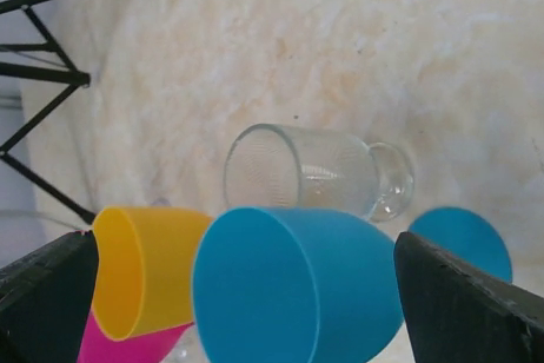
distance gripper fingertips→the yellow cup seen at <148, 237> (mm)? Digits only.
159
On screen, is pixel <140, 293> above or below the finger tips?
below
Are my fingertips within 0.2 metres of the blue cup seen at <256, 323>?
yes
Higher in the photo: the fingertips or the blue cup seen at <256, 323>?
the fingertips
